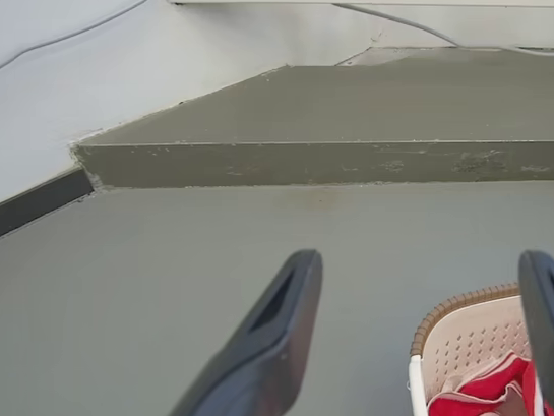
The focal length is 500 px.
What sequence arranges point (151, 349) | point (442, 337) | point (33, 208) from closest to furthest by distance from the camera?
point (442, 337), point (151, 349), point (33, 208)

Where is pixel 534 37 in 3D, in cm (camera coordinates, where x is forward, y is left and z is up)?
(91.1, -50.1, 34.5)

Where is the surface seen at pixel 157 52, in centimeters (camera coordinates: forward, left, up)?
(79.7, 16.8, 22.6)

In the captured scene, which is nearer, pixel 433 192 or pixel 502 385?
pixel 502 385

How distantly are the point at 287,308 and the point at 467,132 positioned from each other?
0.700 metres

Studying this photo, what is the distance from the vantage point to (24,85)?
71.6cm

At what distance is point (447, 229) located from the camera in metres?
0.672

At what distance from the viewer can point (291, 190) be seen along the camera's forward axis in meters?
0.785

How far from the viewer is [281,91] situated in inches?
34.27

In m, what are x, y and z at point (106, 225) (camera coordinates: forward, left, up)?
(0.779, 0.235, -0.026)

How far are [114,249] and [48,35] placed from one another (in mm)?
279

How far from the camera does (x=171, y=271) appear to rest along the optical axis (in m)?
0.696

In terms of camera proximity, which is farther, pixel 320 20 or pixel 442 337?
pixel 320 20

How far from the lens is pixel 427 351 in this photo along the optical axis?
1.311 ft

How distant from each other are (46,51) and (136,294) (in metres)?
0.324

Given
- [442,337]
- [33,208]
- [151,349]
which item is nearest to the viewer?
[442,337]

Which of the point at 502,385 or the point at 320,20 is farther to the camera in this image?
the point at 320,20

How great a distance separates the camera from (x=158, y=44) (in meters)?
0.790

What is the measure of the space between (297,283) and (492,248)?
23.91 inches

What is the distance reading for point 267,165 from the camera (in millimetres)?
775

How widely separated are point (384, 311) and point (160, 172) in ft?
1.350

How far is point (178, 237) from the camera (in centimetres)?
74.2

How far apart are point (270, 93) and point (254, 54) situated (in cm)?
8.3
